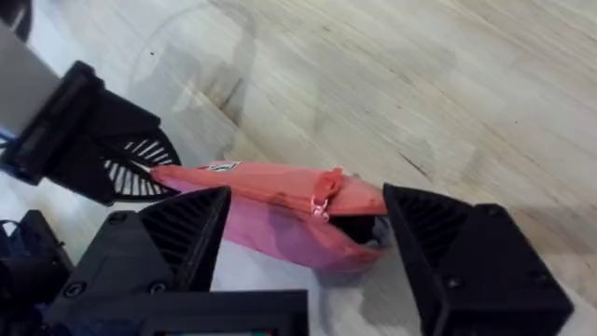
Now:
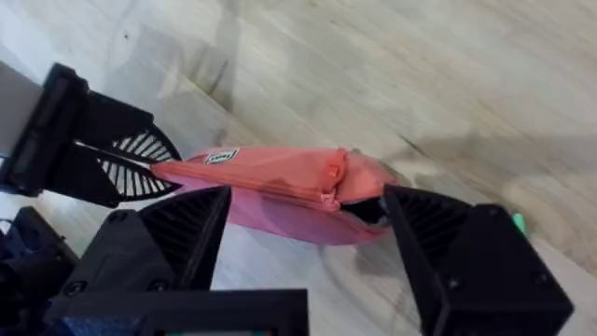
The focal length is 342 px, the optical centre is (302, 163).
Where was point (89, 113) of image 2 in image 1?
[101, 108]
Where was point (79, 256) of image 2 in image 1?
[76, 261]
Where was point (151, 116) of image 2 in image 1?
[159, 119]
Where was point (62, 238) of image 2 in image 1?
[62, 244]
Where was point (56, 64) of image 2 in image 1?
[78, 62]
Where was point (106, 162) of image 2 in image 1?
[109, 161]
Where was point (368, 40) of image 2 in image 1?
[377, 64]
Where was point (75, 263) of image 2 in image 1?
[70, 270]
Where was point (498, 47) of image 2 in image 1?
[504, 74]
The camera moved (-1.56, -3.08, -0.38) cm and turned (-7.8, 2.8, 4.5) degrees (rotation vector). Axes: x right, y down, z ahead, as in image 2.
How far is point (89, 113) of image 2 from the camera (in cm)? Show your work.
Match in image 1: (101, 108)
Lens distortion: small
With the camera's turn undone = (101, 108) rotated by (7.8, -2.8, -4.5) degrees = (66, 74)
Shift in y = 74 - 113 = -39 px
Pixels from centre = 74 - 163 = -89 px
Depth = (focal length * move down - pixels from centre * move ahead) / shift = (342 * (-3.08) - (-89) * (-0.38)) / (-39) = (-1053.36 - 33.82) / (-39) = -1087.18 / (-39) = 27.9 cm
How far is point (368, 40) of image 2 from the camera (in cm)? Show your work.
Match in image 1: (377, 64)
Lens distortion: small
With the camera's turn undone = (377, 64) rotated by (7.8, -2.8, -4.5) degrees = (353, 7)
Shift in y = 7 - 40 = -33 px
Pixels from centre = 7 - 163 = -156 px
Depth = (focal length * move down - pixels from centre * move ahead) / shift = (342 * (-3.08) - (-156) * (-0.38)) / (-33) = (-1053.36 - 59.28) / (-33) = -1112.64 / (-33) = 33.7 cm
